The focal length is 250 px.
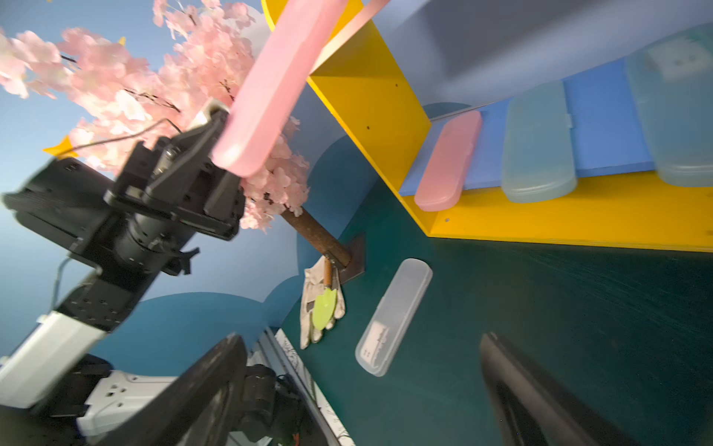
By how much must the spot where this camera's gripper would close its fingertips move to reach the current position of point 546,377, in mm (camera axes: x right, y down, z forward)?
(53, -6, -24)

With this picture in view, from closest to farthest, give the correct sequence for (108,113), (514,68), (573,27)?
(108,113) < (573,27) < (514,68)

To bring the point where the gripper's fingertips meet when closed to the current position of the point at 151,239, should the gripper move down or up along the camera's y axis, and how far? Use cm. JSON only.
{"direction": "up", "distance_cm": 2.2}

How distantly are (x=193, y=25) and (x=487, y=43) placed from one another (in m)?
0.58

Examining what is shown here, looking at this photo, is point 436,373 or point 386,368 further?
point 386,368

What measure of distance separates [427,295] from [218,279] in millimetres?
577

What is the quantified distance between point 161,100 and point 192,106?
0.04 meters

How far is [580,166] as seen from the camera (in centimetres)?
29.3

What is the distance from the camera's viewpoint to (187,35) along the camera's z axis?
0.44 m

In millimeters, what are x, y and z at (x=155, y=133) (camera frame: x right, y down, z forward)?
(-292, -103, 362)

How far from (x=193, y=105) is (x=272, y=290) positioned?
1.873 ft

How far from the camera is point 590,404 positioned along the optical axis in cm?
27.4

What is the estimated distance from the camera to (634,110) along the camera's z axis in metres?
0.29

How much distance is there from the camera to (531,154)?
1.083 ft

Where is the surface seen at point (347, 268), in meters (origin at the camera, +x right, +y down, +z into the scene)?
(-0.025, 0.155, 0.708)

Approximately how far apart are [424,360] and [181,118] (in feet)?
1.69

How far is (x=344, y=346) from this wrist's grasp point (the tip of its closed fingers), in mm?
504

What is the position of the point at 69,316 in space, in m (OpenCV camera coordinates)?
(-0.294, 0.102, 0.256)

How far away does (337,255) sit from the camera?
0.69m

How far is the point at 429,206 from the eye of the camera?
0.40 metres

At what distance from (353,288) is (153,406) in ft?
1.98

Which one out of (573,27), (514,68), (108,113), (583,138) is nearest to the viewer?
(583,138)

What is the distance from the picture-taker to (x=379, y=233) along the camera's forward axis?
721 mm

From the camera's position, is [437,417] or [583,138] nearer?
[583,138]

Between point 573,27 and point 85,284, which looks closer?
point 85,284

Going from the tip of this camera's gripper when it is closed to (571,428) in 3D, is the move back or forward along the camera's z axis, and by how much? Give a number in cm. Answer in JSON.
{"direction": "back", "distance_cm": 3.7}

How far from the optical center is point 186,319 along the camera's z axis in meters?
0.68
